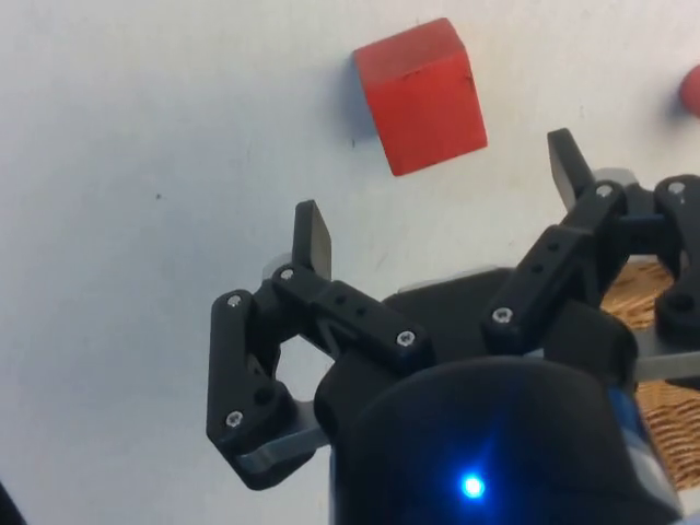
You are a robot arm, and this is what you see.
Question: Tell me if the surface at (386, 24) is beyond 7.7 in from the camera.
Answer: Yep.

Question: Tell me if the surface at (100, 126) is beyond 33 in from the camera.
Answer: Nope.

Question: Tell me if the surface at (46, 221) is beyond 9 in from the camera.
Answer: Yep.

Question: Tell me if the surface at (306, 48) is beyond 6.2 in from the camera.
Answer: Yep.

Question: Tell me if the surface at (619, 154) is beyond 6.4 in from the camera.
Answer: Yep.

